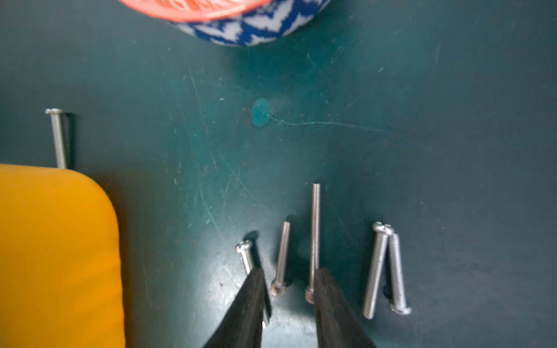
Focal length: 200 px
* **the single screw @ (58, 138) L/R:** left
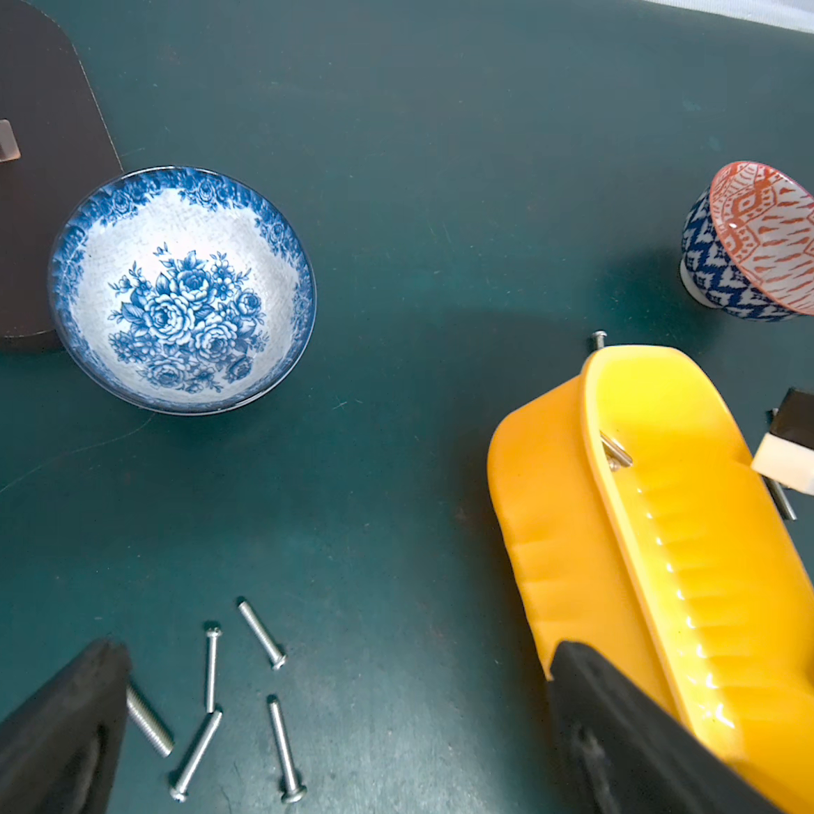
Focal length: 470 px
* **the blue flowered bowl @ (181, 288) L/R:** left
